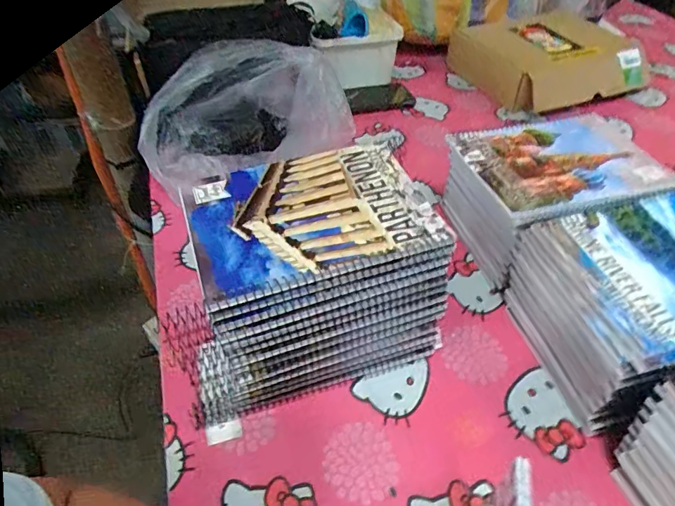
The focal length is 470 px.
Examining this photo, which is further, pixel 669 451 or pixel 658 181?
pixel 658 181

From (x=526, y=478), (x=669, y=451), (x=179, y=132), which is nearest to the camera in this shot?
(x=526, y=478)

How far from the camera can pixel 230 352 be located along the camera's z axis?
36.8cm

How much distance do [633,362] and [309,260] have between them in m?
0.252

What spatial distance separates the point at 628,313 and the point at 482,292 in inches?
7.04

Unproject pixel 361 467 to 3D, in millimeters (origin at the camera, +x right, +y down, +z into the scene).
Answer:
(20, 182, 401)

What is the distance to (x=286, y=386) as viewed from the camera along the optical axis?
424mm

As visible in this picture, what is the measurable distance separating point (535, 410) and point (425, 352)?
11.1cm

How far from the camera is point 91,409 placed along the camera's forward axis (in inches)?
24.25

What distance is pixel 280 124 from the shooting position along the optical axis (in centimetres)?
72.8

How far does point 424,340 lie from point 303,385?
12.2 centimetres

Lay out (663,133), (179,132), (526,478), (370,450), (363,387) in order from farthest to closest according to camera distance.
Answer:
(663,133) > (179,132) > (363,387) > (370,450) > (526,478)

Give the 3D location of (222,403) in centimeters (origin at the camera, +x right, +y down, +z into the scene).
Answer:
(-9.9, 12.9, 40.7)

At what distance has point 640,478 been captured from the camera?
1.219 feet

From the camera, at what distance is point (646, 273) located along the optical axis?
39.7cm

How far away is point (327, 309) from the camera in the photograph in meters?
0.378

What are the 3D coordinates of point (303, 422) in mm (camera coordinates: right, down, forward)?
(-31, 156, 435)

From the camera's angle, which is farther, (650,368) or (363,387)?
(363,387)

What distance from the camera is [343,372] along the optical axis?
44.3 cm

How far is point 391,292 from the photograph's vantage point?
0.395m

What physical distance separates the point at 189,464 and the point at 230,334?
0.451ft

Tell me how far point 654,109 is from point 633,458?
69.1 centimetres

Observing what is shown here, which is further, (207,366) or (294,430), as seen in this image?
(294,430)
